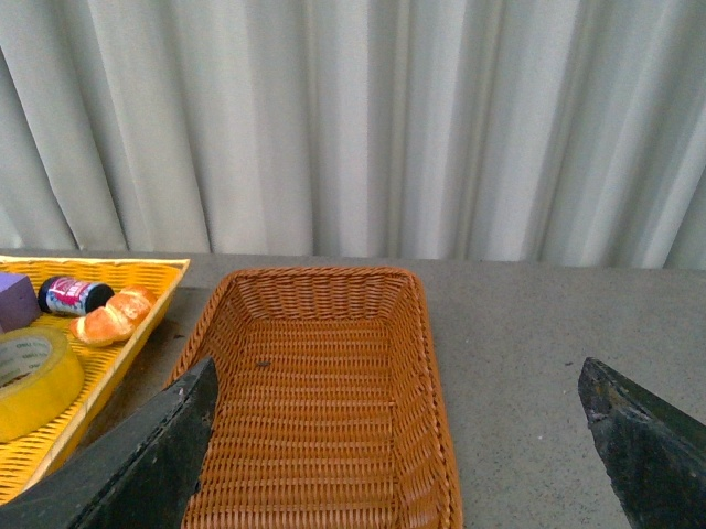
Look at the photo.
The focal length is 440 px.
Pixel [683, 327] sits 22.2 inches from the camera.
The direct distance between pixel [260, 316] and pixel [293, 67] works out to 13.3 inches.
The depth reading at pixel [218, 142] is 25.7 inches.
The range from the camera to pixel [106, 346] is 20.6 inches.
